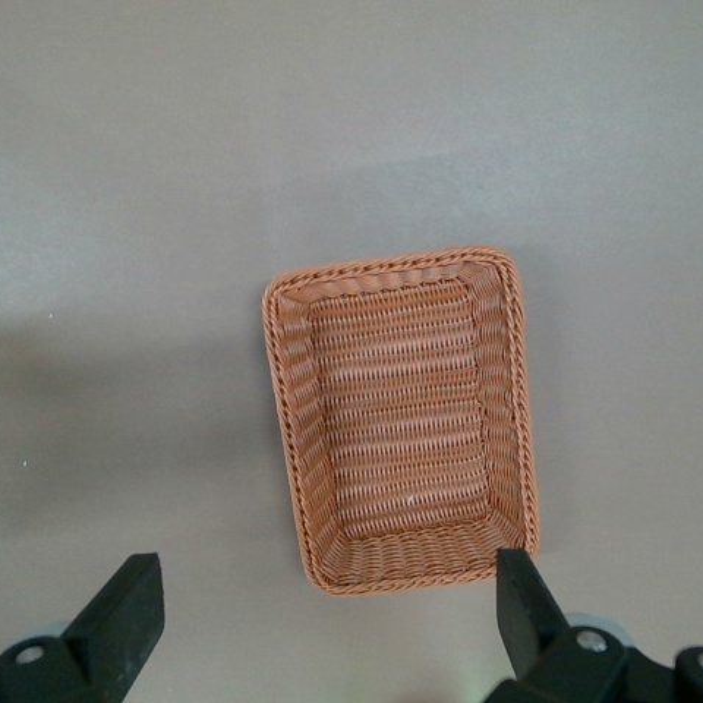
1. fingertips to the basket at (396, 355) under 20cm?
no
